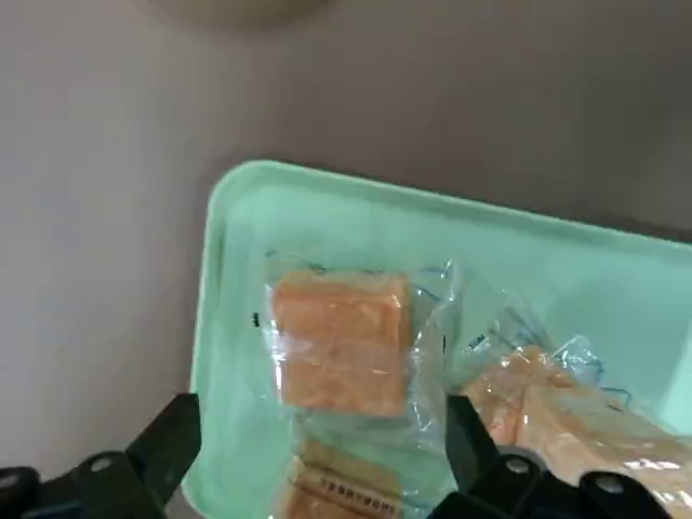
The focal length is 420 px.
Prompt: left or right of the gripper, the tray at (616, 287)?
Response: Right, that's it.

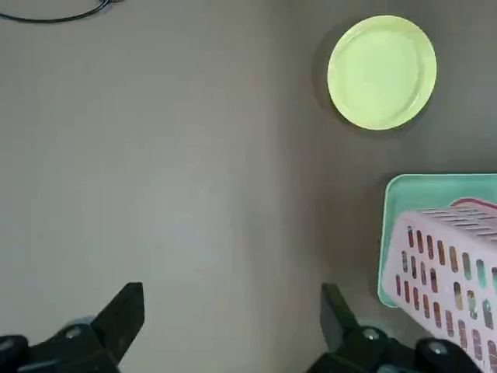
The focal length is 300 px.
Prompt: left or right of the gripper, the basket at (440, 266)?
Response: Right, that's it.

